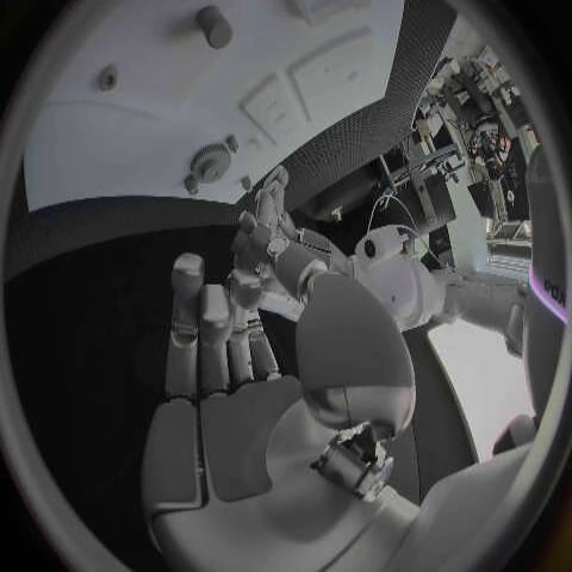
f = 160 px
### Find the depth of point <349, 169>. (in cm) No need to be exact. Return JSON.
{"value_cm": 53}

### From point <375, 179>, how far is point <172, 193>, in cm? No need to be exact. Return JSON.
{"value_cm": 146}

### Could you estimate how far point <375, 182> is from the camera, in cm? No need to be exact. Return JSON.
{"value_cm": 116}

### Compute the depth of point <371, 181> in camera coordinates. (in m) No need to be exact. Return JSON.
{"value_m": 1.13}

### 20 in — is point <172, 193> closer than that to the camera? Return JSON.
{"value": true}

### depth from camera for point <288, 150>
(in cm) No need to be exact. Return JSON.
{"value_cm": 27}

